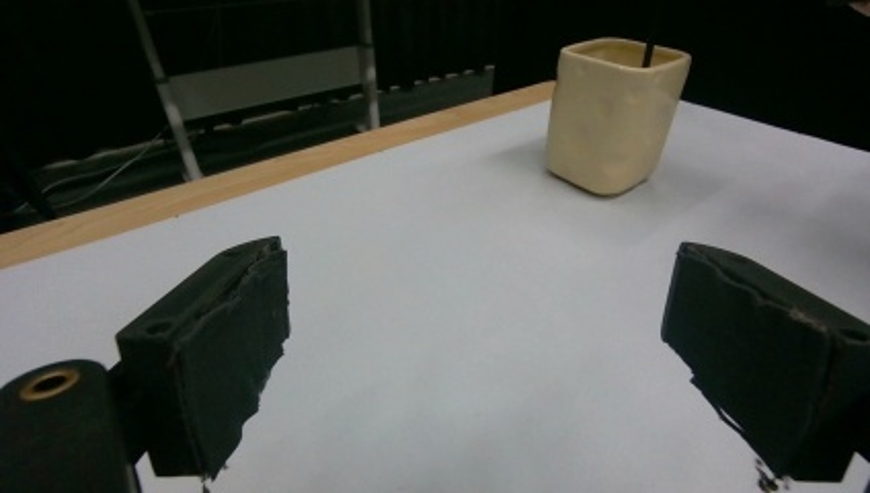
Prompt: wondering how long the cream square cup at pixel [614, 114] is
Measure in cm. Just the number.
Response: 13.9

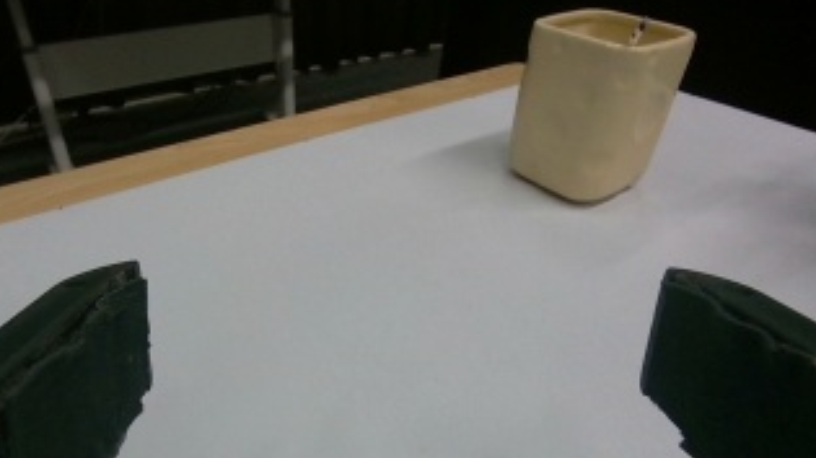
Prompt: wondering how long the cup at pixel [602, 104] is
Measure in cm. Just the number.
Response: 14.1

